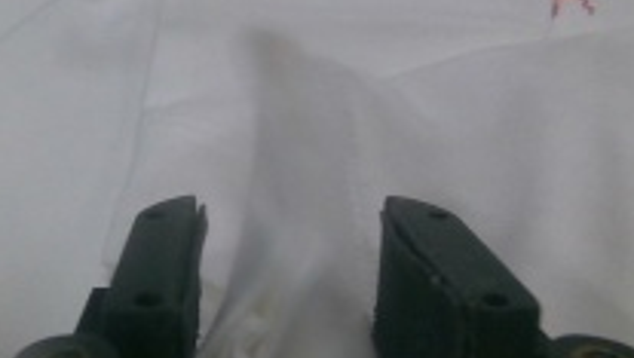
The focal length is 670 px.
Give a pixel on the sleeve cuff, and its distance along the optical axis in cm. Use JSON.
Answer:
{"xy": [280, 304], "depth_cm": 12.4}

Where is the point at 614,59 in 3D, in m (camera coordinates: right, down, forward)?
(0.061, -0.025, 0.150)

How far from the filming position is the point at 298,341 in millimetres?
120

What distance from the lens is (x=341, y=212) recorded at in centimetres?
13.4

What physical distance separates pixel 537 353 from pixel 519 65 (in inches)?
3.57

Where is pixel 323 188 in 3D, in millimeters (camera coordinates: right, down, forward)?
(1, 2, 137)

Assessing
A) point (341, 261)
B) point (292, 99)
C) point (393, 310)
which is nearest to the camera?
point (393, 310)

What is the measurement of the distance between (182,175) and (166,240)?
5.5 centimetres

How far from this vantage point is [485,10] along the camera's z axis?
0.159 m

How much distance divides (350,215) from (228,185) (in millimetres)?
26

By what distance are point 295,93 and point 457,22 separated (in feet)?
0.133

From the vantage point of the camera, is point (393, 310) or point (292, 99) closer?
point (393, 310)

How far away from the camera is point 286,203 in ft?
0.446

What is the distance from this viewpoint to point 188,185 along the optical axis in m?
0.140

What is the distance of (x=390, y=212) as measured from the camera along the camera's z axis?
97mm

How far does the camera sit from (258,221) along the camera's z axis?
0.134 meters

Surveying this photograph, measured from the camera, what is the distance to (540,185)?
0.445ft

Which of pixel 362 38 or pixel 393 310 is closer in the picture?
pixel 393 310
